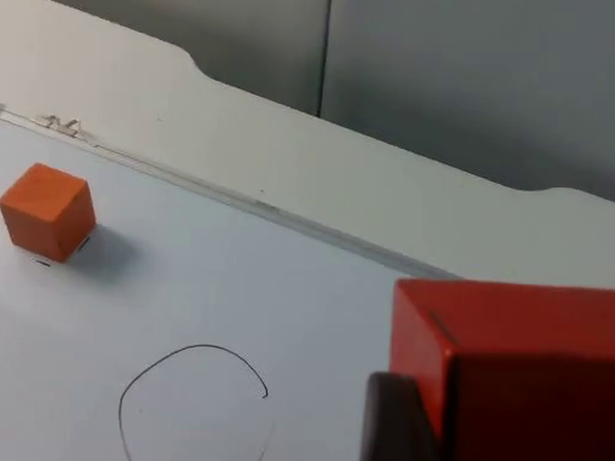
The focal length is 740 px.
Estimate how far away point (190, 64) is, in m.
0.793
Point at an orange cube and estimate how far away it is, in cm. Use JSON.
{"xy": [46, 207], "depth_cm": 56.7}
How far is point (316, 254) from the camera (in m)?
0.623
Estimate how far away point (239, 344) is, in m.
0.560
